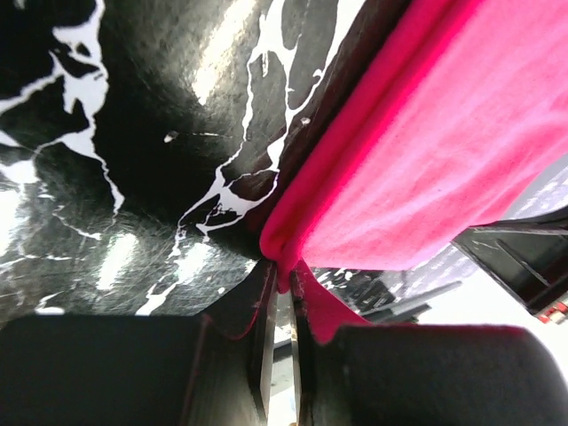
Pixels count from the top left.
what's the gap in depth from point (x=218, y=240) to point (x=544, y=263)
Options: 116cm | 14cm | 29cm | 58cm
14cm
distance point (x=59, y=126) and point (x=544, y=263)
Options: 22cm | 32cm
32cm
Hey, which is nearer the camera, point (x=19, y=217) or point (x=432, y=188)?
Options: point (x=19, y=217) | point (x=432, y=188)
point (x=19, y=217)
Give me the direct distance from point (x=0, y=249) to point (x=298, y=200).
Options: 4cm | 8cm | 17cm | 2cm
8cm
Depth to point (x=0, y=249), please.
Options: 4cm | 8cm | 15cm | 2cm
8cm
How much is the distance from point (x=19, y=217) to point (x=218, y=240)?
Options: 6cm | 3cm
6cm
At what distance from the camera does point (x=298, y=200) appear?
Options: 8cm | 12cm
12cm
